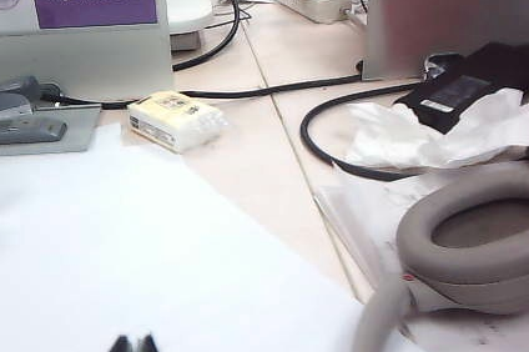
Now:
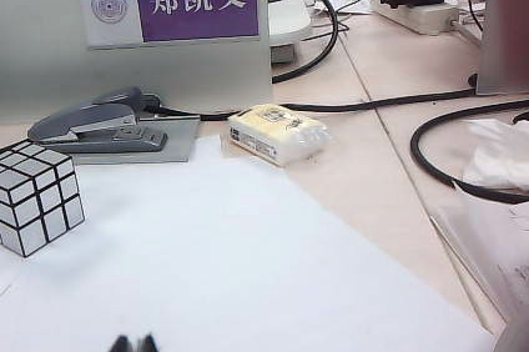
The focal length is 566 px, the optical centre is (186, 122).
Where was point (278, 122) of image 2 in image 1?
[176, 110]
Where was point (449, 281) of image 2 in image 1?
[327, 257]
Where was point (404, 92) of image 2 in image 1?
[299, 79]
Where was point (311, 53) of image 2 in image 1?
[213, 40]
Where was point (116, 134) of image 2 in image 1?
[12, 124]
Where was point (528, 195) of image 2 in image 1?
[401, 173]
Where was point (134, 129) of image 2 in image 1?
[31, 119]
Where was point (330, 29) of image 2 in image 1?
[232, 17]
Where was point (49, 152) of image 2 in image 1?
out of view
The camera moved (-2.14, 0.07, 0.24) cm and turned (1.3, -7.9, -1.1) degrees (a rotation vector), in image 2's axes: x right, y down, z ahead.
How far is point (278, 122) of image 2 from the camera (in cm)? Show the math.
Match in image 1: (176, 110)
Lens distortion: small
Corrected for the turn = (176, 110) rotated by (-1.3, 7.9, 1.1) degrees = (254, 123)
Shift in x = 254 - 278 = -24 px
Pixels from centre = 254 - 186 = 68 px
Depth = (focal length * move right - pixels from centre * move ahead) / shift = (566 * (-2.14) - 68 * 0.24) / (-24) = (-1211.24 - 16.32) / (-24) = -1227.56 / (-24) = 51.1 cm
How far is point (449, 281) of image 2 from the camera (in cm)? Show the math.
Match in image 1: (327, 257)
Lens distortion: small
Corrected for the turn = (327, 257) rotated by (-1.3, 7.9, 1.1) degrees = (412, 281)
Shift in x = 412 - 449 = -37 px
Pixels from centre = 412 - 186 = 226 px
Depth = (focal length * move right - pixels from centre * move ahead) / shift = (566 * (-2.14) - 226 * 0.24) / (-37) = (-1211.24 - 54.24) / (-37) = -1265.48 / (-37) = 34.2 cm
